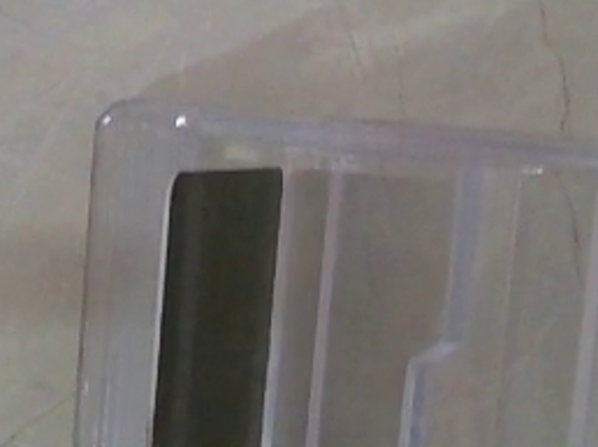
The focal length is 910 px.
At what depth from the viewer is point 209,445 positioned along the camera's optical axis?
0.427 feet

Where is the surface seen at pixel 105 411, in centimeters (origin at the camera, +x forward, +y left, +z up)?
(15.7, 3.4, -3.3)

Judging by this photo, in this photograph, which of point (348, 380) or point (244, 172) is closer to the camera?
point (244, 172)

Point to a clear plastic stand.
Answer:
(527,341)

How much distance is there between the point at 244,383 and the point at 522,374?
5.0 cm

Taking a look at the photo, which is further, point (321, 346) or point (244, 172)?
point (321, 346)

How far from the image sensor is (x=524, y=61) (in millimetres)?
156

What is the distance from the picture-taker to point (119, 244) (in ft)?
0.508

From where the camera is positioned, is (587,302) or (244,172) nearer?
(244,172)

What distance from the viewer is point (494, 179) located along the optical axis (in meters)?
0.157

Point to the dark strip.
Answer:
(207, 434)

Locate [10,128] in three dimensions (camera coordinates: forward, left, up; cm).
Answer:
(15.2, 4.9, 1.6)

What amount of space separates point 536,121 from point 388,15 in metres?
0.031

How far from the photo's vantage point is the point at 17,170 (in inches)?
6.01

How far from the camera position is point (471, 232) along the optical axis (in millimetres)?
158

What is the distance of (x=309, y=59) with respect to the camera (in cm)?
15.4

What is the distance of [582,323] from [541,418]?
0.018 meters

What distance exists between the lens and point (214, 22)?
152 millimetres
